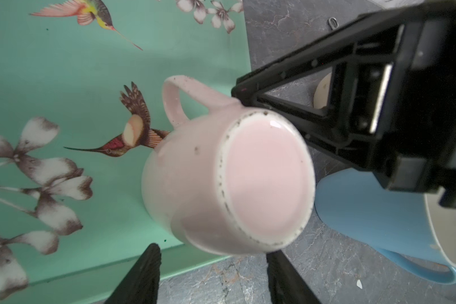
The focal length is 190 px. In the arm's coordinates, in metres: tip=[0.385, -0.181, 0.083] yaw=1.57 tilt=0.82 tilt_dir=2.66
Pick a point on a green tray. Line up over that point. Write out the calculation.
Green tray: pixel (33, 76)
Where the gripper would land: (174, 231)
Error right in the image ≈ -0.104 m
Error up in the image ≈ 0.101 m
Image right, in the arm's axes = (cos(yaw), sin(yaw)) = (cos(1.57), sin(1.57)) = (0.001, 1.000)
Image up, in the arm's axes = (-sin(yaw), cos(yaw)) = (-1.000, 0.001)
Move = error right · image right + error up · image up = -0.104 · (0.001, 1.000) + 0.101 · (-1.000, 0.001) = (-0.101, -0.104) m
Target = tip + move = (0.385, -0.181) + (-0.101, -0.104) = (0.284, -0.285) m
Length of the move = √((-0.101)² + (-0.104)²) = 0.145 m
Lined up before moving (within 0.02 m)? 0.145 ≥ 0.02, so no
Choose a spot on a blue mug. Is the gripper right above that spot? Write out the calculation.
Blue mug: pixel (402, 222)
Where the gripper would land: (174, 231)
Error right in the image ≈ 0.163 m
Error up in the image ≈ 0.005 m
Image right, in the arm's axes = (cos(yaw), sin(yaw)) = (cos(1.57), sin(1.57)) = (0.001, 1.000)
Image up, in the arm's axes = (-sin(yaw), cos(yaw)) = (-1.000, 0.001)
Move = error right · image right + error up · image up = 0.163 · (0.001, 1.000) + 0.005 · (-1.000, 0.001) = (-0.005, 0.163) m
Target = tip + move = (0.385, -0.181) + (-0.005, 0.163) = (0.380, -0.018) m
Length of the move = √((-0.005)² + 0.163²) = 0.163 m
Lined up (within 0.02 m)? 0.163 ≥ 0.02, so no
